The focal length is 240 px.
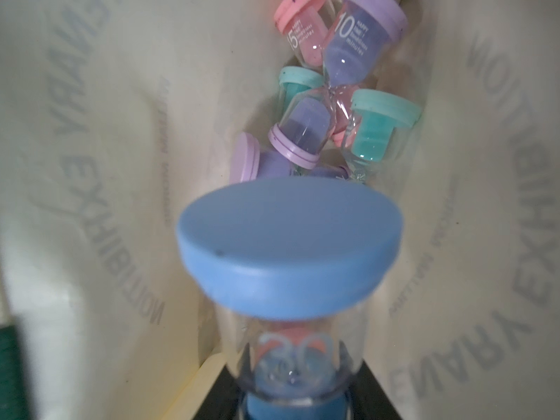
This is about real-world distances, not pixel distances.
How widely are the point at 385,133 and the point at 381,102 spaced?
0.73 inches

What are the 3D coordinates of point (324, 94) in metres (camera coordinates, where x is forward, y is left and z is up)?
(0.180, -0.034, 0.081)

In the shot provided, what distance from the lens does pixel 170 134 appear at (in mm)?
137

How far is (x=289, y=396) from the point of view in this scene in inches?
2.57

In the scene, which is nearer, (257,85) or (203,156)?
(203,156)

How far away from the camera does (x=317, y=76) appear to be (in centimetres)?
18.4

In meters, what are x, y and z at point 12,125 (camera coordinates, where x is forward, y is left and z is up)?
(0.075, 0.082, 0.024)

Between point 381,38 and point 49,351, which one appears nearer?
point 49,351

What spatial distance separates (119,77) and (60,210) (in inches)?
2.24

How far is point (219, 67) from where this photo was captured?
155 mm

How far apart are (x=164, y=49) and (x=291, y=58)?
11.3 centimetres

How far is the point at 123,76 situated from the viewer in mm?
106

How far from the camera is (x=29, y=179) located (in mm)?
79

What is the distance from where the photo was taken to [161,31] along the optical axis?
0.12 meters

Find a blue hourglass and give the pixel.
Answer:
[289,247]

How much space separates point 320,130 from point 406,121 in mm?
61

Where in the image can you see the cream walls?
[95, 145]

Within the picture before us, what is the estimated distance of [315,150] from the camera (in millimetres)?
183

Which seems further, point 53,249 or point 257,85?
point 257,85
